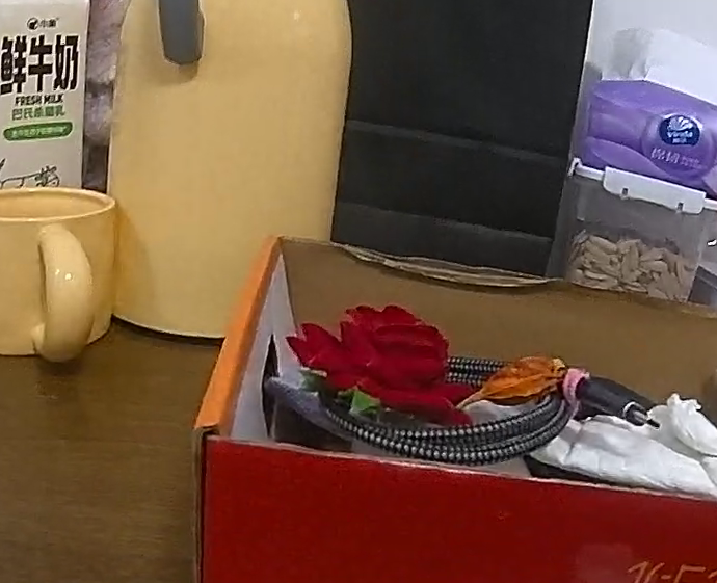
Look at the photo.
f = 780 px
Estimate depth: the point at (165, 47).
38.3 cm
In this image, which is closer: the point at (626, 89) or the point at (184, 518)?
The point at (184, 518)
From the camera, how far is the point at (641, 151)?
53.9 cm
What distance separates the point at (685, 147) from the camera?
52.9 cm
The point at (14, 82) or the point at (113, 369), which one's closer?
The point at (113, 369)
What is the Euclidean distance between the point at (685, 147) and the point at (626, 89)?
6.1 cm
